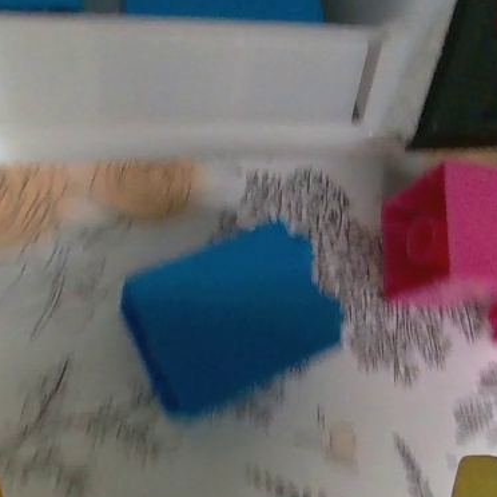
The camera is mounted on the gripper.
What distance lies between the blue lego located at (234, 313) and the tips of the gripper? (Unit: millimeters) A rough figure will do. Say it as you would aloud. thirty-five millimetres
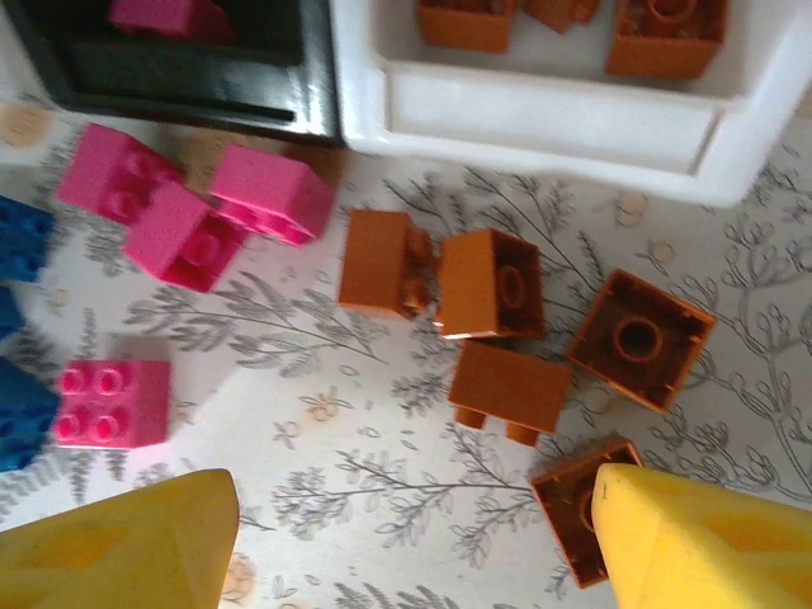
What distance lies between the blue brick located at (27, 227) and the tips of the gripper? (Unit: millimeters) A rough figure will do. Say it as you would aloud. two hundred four millimetres
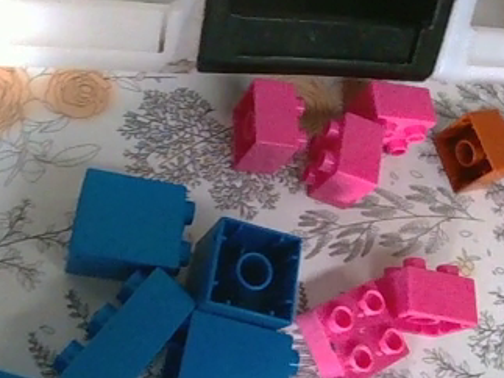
What distance lies between the pink brick located at (267, 135) and the tips of the gripper? (Unit: millimeters) A rough figure will do. Say it as you would aloud. one hundred sixty-two millimetres
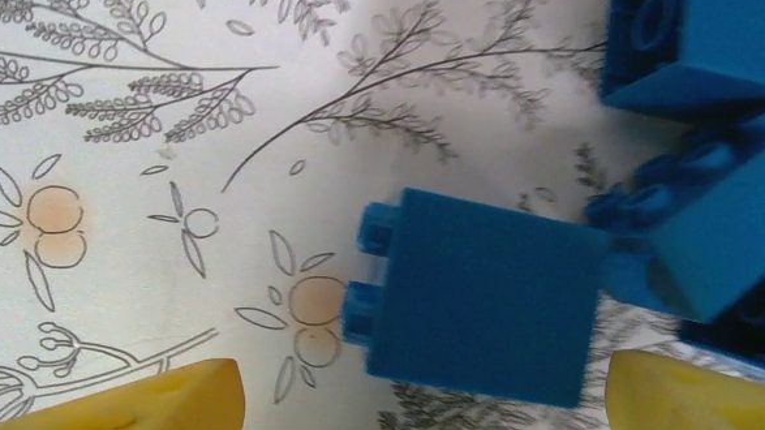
What distance lies between the blue lego located at (481, 308) and the tips of the gripper? (Unit: millimeters) A rough figure will do. Say it as you would aloud. twenty millimetres
